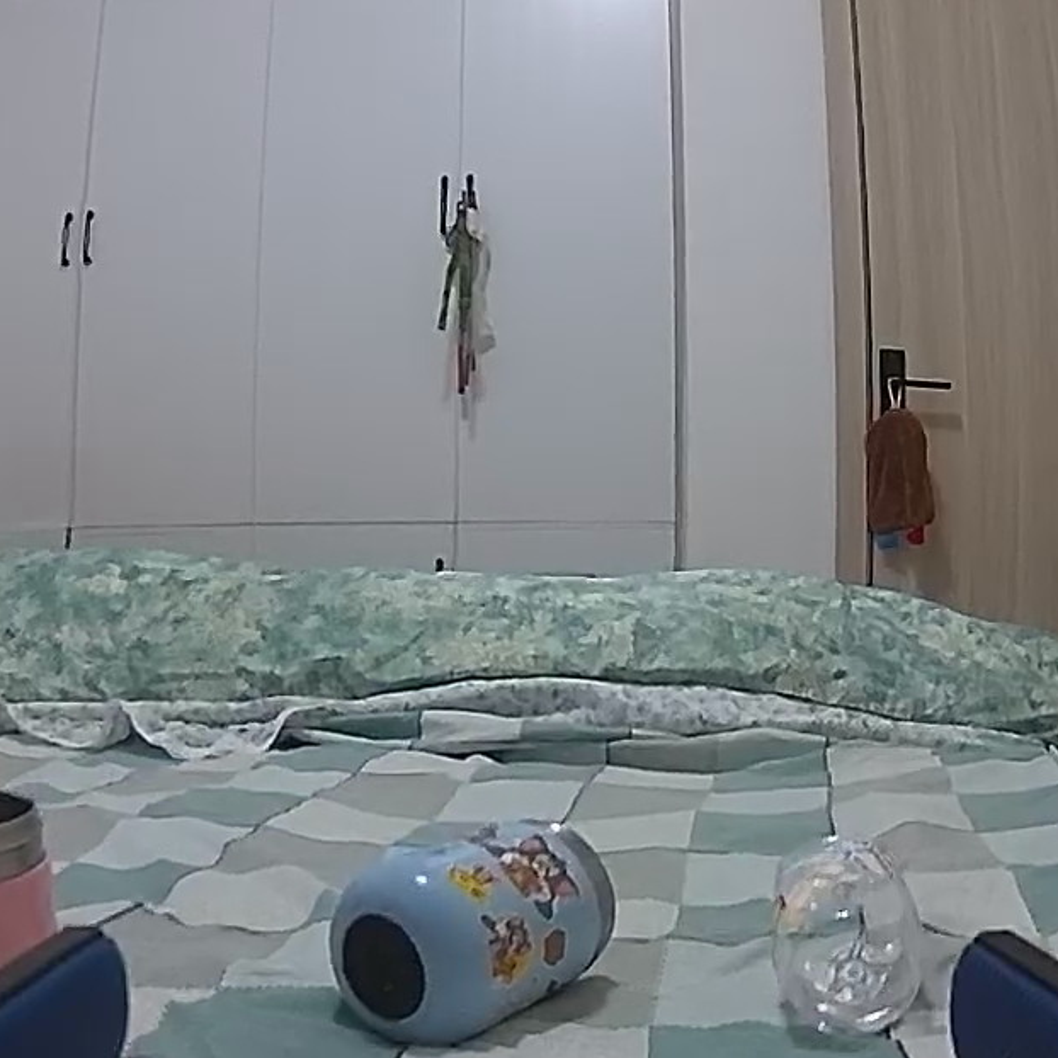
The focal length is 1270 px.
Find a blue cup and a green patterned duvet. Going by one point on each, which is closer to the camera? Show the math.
Blue cup: pixel (473, 929), depth: about 48.1 cm
Green patterned duvet: pixel (371, 631), depth: about 128.4 cm
Depths: 48.1 < 128.4
Closer: blue cup
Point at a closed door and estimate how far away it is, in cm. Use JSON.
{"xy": [1043, 368], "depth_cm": 227.1}
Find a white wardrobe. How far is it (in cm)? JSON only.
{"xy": [303, 164], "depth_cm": 244.1}
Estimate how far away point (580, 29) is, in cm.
235.3
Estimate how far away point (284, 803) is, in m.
0.94
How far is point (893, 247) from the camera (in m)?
2.30
